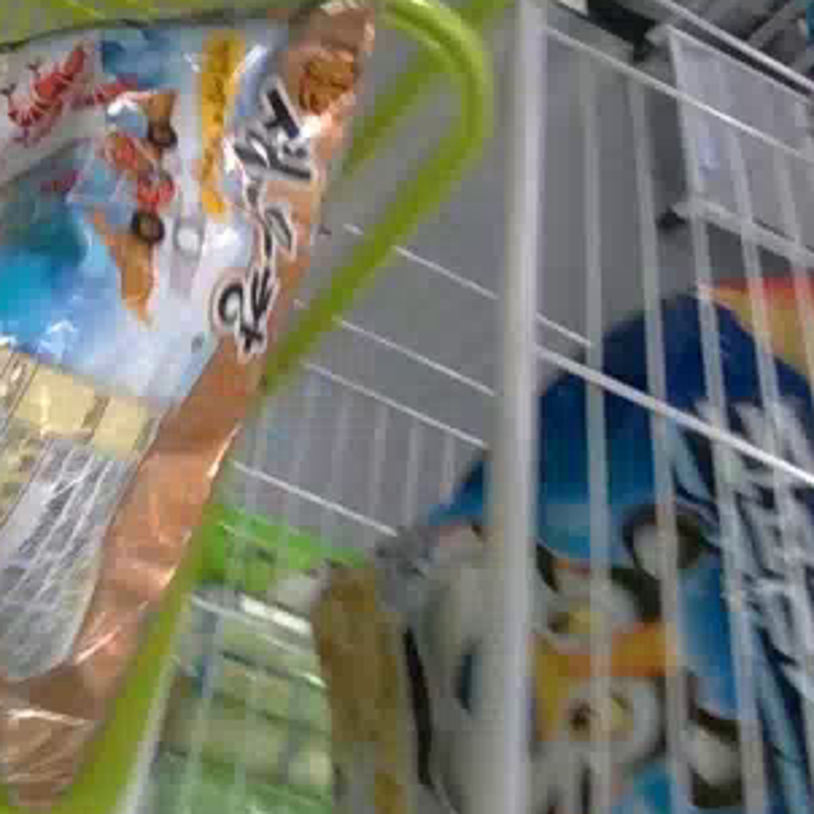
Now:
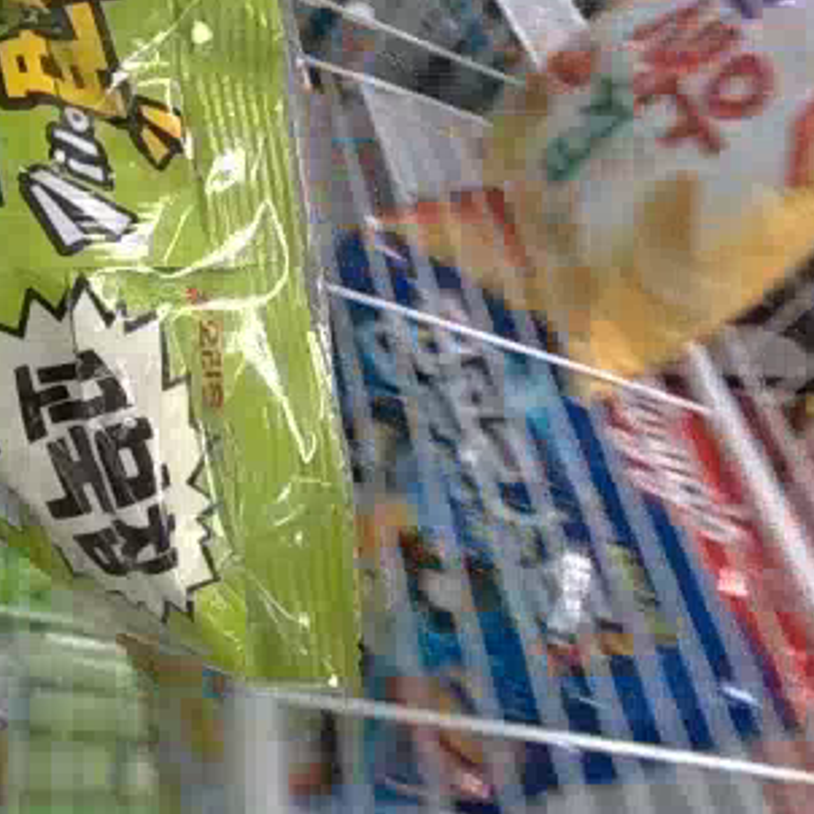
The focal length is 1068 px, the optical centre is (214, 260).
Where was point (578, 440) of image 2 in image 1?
out of view
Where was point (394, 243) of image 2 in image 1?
[727, 324]
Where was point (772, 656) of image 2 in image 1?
out of view
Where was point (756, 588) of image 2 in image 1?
out of view
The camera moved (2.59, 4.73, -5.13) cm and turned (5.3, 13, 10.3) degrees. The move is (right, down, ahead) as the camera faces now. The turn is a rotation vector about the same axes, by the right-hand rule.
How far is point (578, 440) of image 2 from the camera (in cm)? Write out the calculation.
Same point in image 1: out of view, so can't triangulate
Depth by eye ≈ 44.1 cm
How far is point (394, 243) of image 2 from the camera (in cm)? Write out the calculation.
Same point in image 1: (727, 324)
Lens distortion: small
Without the rotation = (727, 324) rotated by (-5.3, -13, -10.3) degrees = (468, 349)
Disparity in y = 349 - 243 = 106 px
Pixels from centre = 349 - 260 = 89 px
Depth = (focal length * move down - pixels from centre * move ahead) / disparity = (1068 * 4.73 - 89 * (-5.13)) / 106 = (5051.64 - (-456.57)) / 106 = 5508.21 / 106 = 52.0 cm
